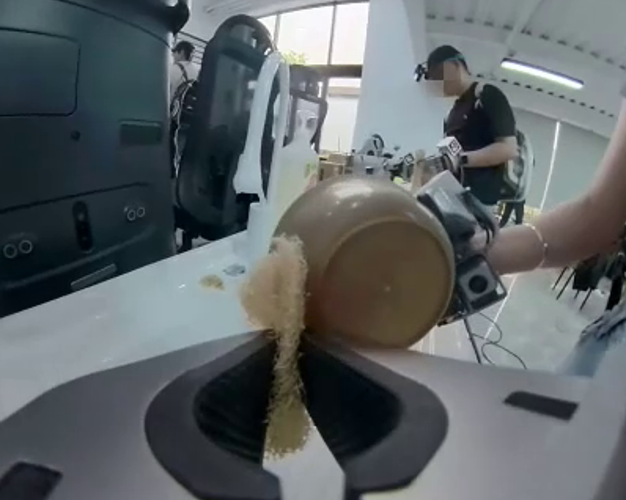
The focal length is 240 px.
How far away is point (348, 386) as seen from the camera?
0.08m

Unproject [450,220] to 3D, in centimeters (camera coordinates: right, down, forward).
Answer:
(8.8, -1.7, 14.2)

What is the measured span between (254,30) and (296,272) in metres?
0.92

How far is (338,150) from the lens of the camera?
4.92 meters

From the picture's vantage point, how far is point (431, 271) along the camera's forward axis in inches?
4.02

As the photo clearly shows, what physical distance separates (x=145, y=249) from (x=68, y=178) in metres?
0.23

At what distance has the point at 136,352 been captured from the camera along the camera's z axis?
0.22 metres

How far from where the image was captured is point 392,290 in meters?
0.11

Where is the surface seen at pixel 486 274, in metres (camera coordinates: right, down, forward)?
(0.156, 0.025, 0.193)

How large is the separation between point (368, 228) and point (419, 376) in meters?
0.06

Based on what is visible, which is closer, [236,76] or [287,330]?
[287,330]

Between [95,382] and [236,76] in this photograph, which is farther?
[236,76]

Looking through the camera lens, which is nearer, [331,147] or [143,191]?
[143,191]

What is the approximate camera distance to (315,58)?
442.5 cm

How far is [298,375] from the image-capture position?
10.8cm

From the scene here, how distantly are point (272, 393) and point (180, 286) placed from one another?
0.29 m

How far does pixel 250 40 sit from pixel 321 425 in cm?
96.2

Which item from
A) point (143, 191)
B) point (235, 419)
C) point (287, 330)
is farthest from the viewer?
point (143, 191)

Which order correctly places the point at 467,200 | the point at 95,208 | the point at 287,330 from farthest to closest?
the point at 95,208 > the point at 467,200 > the point at 287,330

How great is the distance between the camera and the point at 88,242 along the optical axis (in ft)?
1.03

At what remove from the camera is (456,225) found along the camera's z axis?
150 millimetres

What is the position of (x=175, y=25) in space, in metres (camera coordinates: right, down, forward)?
(-0.298, -0.492, 0.330)

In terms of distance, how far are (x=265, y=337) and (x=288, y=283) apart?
27 mm
